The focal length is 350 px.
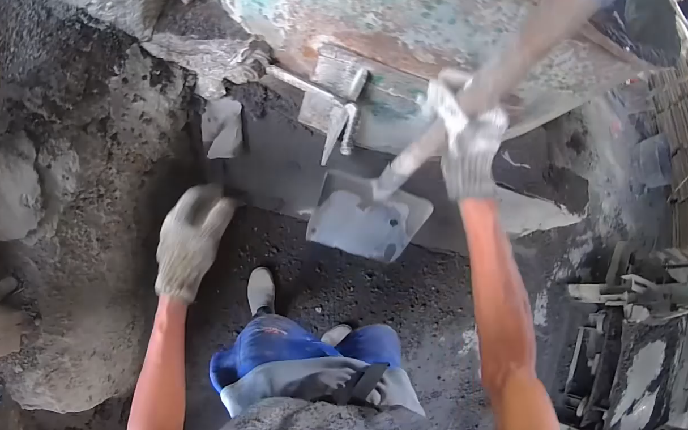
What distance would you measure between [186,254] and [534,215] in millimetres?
1197

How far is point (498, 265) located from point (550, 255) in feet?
4.800

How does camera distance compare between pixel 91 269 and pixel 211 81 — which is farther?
pixel 211 81

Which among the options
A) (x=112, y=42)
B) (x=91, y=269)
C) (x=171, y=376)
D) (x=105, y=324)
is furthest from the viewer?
(x=105, y=324)

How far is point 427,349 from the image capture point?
1.438 m

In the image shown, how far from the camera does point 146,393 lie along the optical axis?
0.315 meters

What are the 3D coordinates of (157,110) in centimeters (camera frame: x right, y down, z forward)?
(-40.9, -23.2, 66.7)

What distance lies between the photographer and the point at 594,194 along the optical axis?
5.393ft

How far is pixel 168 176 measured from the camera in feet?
2.741

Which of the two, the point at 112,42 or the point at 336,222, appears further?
the point at 336,222

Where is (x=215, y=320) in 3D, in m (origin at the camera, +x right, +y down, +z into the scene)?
(-0.480, 0.411, 1.224)

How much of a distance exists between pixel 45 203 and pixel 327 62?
579 mm

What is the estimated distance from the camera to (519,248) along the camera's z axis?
55.52 inches

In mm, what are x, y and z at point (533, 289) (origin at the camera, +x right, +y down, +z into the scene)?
(909, 360, 1453)

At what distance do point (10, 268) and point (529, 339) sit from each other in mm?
878

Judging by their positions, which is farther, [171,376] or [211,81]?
[211,81]

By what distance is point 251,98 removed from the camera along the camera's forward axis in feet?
2.493

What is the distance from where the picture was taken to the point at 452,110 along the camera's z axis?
340 millimetres

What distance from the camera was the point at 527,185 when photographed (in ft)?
3.094

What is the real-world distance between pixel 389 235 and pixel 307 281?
0.617 meters

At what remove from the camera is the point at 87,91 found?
49.5cm

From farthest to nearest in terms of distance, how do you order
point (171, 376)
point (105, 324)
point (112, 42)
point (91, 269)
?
point (105, 324) > point (91, 269) > point (112, 42) > point (171, 376)

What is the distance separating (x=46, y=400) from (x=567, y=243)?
215.9 cm
